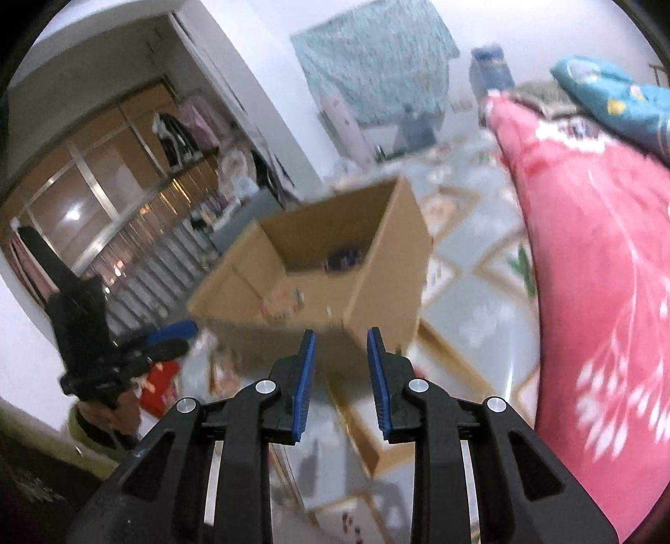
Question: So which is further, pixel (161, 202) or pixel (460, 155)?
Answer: pixel (161, 202)

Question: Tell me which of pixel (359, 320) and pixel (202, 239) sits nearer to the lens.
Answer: pixel (359, 320)

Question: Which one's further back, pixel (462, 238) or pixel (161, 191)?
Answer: pixel (161, 191)

